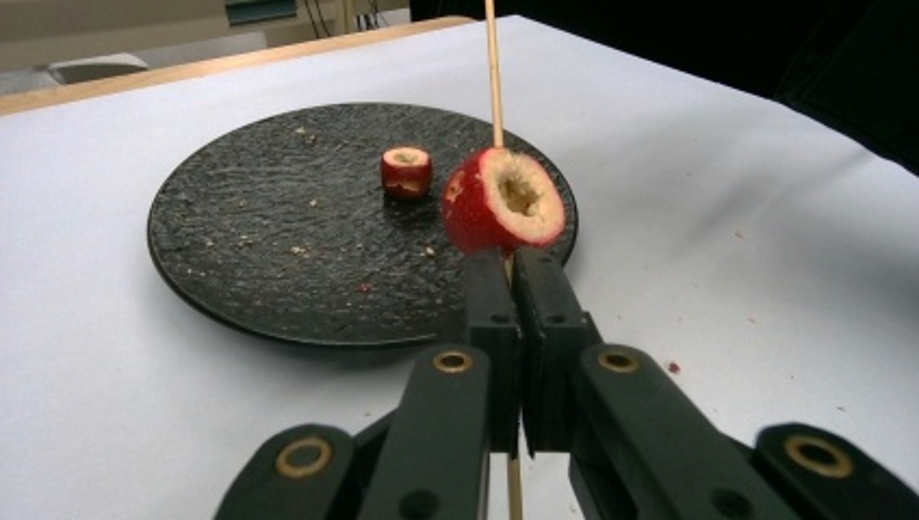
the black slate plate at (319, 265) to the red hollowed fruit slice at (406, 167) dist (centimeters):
7.3
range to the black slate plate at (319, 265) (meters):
0.213
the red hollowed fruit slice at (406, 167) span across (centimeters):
2.7
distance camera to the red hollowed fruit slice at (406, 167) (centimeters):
25.1
